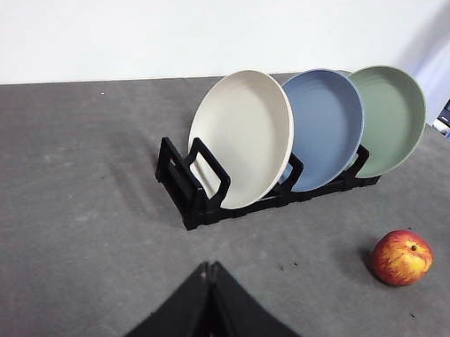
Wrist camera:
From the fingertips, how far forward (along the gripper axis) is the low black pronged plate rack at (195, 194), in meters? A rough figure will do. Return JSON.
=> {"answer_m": 0.38}
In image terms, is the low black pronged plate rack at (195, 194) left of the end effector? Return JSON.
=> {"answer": true}
